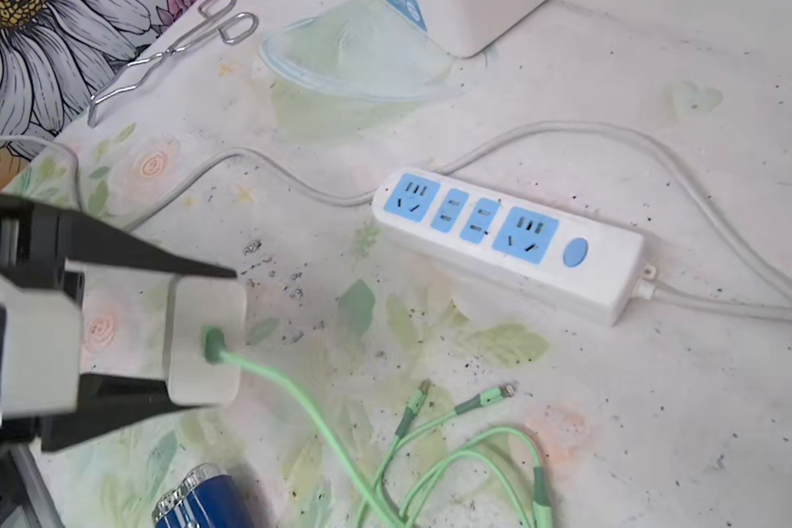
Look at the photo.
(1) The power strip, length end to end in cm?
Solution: Looks like 19.2 centimetres.
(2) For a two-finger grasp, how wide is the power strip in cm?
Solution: It measures about 5.6 centimetres.
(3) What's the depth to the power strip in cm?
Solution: Somewhere near 32.7 centimetres.
